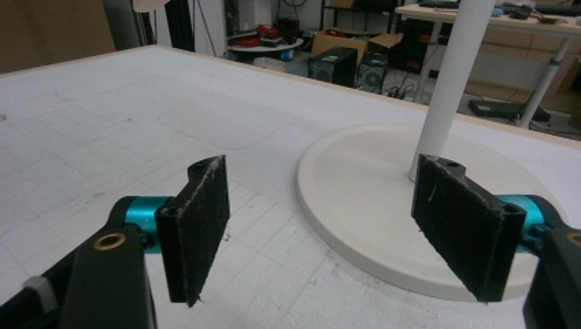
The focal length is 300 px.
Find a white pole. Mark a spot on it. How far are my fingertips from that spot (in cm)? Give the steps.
Where the fingertips would meet: at (313, 181), depth ≈ 11.2 cm
White pole: at (470, 23), depth ≈ 18.0 cm
Ahead = object depth - fingertip depth = 18.0 - 11.2 = 6.8 cm
Right of the fingertips ≈ 10.1 cm
Down from the fingertips ≈ -9.2 cm
Total distance = √(ahead² + right² + down²) = √(6.8² + 10.1² + (-9.2)²) = 15.3 cm
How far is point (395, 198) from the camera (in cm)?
23.1
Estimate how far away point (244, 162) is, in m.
0.288
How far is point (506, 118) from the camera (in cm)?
184.4
